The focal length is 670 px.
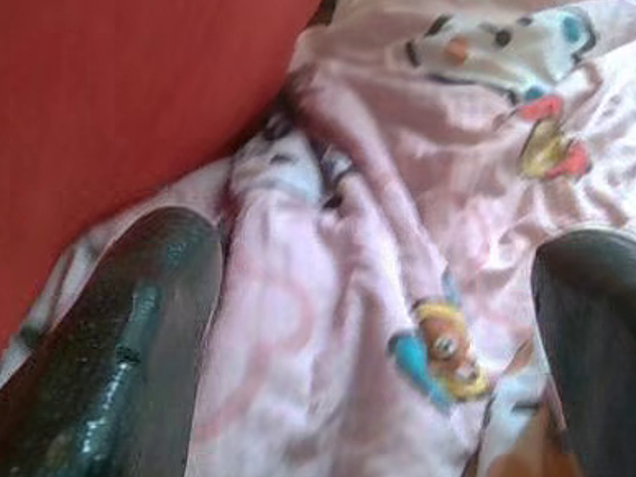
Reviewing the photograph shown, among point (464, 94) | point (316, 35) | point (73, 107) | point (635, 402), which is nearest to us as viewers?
point (635, 402)

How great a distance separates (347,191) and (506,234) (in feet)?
0.421

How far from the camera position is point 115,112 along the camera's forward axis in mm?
275

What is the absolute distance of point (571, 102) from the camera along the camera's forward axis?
619 millimetres

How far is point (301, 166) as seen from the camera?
52.5cm

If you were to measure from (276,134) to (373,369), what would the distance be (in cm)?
30.8

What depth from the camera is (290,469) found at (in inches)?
12.58

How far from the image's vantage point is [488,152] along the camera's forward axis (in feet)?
1.846

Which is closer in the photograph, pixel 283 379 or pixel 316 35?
pixel 283 379

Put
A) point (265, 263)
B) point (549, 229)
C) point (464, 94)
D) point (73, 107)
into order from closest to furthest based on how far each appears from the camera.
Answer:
point (73, 107)
point (265, 263)
point (549, 229)
point (464, 94)

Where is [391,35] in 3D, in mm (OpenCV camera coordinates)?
(80, -222, 718)

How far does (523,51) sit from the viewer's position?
0.680 m

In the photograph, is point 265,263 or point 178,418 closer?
point 178,418

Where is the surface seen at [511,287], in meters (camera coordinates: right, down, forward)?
(0.135, 0.034, 0.465)

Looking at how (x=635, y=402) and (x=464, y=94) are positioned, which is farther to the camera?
(x=464, y=94)

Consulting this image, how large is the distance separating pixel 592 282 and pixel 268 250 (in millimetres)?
324

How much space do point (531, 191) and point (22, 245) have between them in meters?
0.403

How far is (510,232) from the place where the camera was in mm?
509

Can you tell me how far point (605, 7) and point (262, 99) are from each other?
1.474ft

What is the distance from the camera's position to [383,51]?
0.702 meters

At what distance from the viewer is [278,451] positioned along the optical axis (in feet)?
1.048

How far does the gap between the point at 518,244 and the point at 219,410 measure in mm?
281

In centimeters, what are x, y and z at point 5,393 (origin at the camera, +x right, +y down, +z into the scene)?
(-3.0, 1.5, 6.4)
